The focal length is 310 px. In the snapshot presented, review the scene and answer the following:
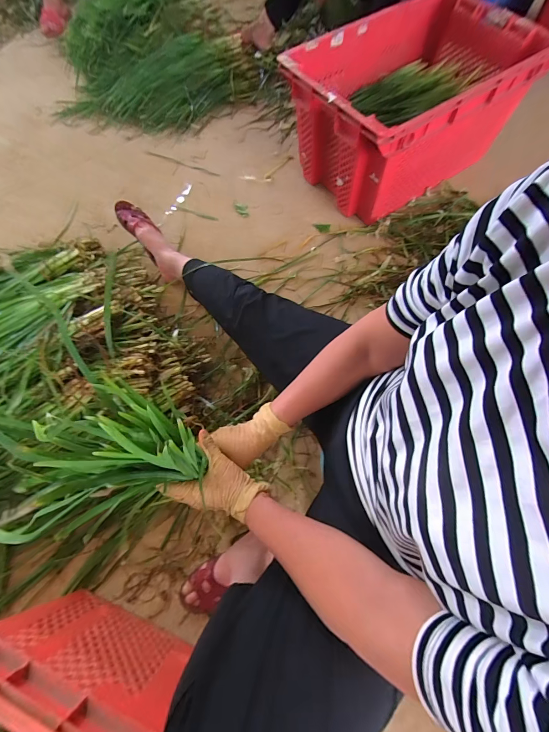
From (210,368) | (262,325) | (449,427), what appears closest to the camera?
(449,427)

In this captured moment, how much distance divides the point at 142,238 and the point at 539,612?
962 mm

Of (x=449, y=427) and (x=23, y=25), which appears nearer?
(x=449, y=427)

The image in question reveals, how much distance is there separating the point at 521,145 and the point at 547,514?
1.58 m

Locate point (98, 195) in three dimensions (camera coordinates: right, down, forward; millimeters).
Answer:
(-583, -573, 1013)

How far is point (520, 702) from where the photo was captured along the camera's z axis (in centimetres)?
16.6

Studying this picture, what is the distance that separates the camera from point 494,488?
0.19 meters

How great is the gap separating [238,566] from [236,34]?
1789 millimetres

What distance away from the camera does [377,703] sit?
30.3 centimetres

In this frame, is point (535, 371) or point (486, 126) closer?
point (535, 371)

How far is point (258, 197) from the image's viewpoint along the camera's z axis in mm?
989

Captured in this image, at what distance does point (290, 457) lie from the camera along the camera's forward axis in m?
0.73

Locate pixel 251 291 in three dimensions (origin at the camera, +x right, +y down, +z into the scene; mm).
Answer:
(-47, -160, 640)

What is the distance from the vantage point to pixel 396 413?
27.6 centimetres

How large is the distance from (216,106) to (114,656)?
1.54 meters

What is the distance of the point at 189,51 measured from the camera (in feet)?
3.60

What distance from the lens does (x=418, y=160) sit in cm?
78.0

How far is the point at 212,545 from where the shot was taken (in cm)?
67.0

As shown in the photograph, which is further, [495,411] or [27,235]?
[27,235]

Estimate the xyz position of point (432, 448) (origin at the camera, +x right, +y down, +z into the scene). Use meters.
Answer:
(0.118, 0.060, 0.233)

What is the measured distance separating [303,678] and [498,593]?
223mm

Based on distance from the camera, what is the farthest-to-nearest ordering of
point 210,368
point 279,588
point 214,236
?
1. point 214,236
2. point 210,368
3. point 279,588

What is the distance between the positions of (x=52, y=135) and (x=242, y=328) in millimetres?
1155
